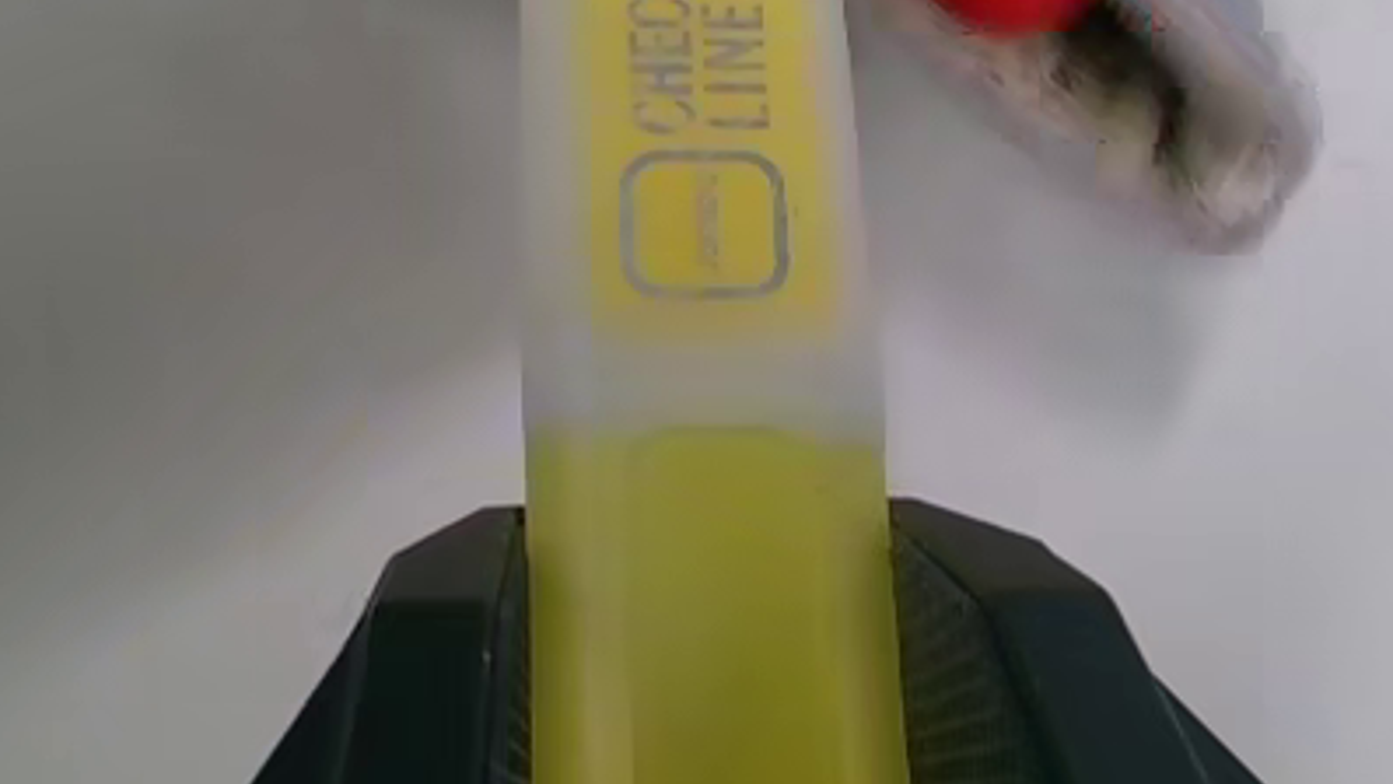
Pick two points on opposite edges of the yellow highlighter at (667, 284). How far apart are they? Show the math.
Actual span ≈ 2.3 cm
Edges: (528, 286), (861, 282)
Apparent span = √((861 − 528)² + (286 − 282)²) = 333 px
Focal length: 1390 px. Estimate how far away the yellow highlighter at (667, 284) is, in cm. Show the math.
Distance from the camera = focal length × actual span ÷ apparent span = 1390 × 2.3 ÷ 333 = 9.6 cm
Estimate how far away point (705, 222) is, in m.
0.098
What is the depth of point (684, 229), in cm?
9.7
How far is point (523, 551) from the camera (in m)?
0.090
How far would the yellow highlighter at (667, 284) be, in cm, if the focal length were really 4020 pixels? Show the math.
Distance from the camera = focal length × actual span ÷ apparent span = 4020 × 2.3 ÷ 333 = 27.8 cm
